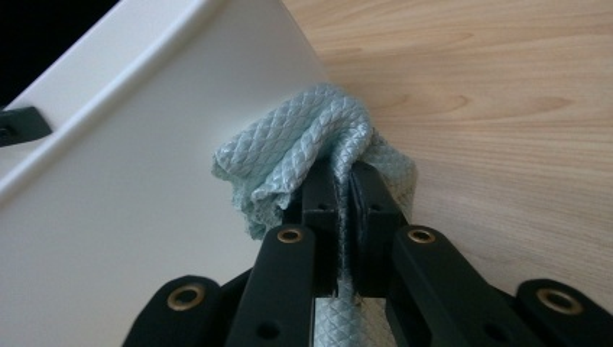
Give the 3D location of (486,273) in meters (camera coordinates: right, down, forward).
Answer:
(0.082, 0.046, 0.142)

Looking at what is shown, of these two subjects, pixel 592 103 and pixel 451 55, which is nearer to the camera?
pixel 592 103

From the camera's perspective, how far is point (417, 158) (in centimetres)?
19.6

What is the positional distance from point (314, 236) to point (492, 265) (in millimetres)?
114

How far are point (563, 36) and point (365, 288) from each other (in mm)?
209

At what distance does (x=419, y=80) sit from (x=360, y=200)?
0.599 feet

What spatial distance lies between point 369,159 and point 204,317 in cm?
7.6

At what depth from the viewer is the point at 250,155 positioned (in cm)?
9.2

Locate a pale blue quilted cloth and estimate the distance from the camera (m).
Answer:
(304, 145), 0.095 m

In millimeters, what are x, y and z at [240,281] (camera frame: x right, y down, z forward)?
(-14, 24, 68)

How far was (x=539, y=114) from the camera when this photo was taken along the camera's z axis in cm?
16.9

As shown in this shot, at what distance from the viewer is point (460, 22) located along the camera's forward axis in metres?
0.243

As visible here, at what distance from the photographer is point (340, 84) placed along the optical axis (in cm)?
28.2

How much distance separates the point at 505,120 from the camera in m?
0.178

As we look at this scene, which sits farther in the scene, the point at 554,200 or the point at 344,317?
the point at 554,200

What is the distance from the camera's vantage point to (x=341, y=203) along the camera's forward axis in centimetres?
9.3

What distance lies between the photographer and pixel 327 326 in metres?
0.087

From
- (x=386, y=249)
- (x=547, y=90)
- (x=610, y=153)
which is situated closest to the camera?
(x=386, y=249)
